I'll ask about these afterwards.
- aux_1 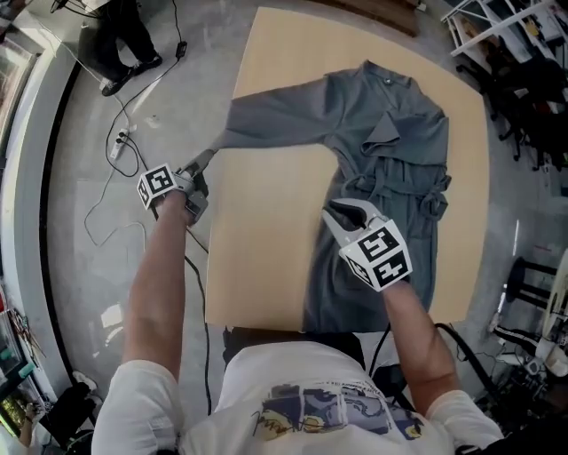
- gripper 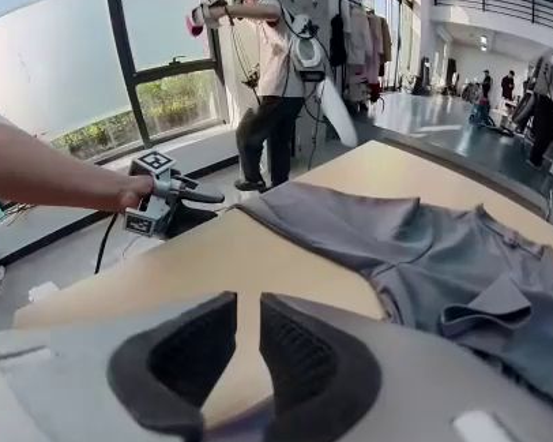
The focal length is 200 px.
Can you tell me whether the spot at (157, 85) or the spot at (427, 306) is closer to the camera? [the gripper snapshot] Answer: The spot at (427, 306)
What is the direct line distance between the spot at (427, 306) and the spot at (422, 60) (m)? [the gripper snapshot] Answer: 7.28 meters
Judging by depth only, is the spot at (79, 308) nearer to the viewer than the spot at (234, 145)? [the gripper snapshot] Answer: Yes
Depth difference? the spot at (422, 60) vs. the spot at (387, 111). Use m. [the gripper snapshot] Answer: 1.42 meters
